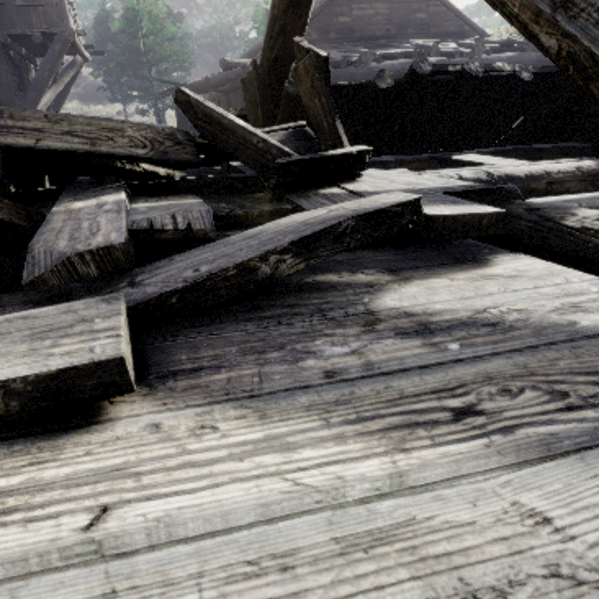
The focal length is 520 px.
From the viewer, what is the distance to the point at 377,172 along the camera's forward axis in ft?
13.3

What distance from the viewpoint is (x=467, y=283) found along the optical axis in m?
1.96

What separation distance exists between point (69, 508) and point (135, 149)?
2.49 metres

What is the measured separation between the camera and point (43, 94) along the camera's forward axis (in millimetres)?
15789

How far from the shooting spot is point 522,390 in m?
1.19

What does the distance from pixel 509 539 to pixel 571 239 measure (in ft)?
6.24

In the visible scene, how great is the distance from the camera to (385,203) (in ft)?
6.61

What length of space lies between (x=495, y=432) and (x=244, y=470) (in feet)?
1.60

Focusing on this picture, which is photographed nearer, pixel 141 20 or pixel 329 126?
pixel 329 126

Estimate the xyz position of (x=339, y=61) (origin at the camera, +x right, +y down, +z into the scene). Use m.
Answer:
(1.20, -7.27, 15.63)

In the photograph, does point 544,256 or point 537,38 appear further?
point 544,256

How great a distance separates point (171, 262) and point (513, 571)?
1529mm

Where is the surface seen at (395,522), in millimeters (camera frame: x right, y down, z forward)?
(145, 339, 823)

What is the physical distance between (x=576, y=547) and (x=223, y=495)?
0.53m

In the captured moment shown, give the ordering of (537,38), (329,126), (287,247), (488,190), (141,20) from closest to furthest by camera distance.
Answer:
(287,247) < (537,38) < (488,190) < (329,126) < (141,20)

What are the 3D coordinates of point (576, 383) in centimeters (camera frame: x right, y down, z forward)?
(62, 19, 121)

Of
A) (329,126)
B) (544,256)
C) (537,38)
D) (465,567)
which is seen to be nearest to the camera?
(465,567)

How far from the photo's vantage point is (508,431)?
105cm

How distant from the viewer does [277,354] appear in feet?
4.71

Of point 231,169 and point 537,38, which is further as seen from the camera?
point 231,169

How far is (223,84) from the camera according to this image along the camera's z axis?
2304cm

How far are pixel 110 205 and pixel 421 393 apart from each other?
1928 mm

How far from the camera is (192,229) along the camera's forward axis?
2262mm
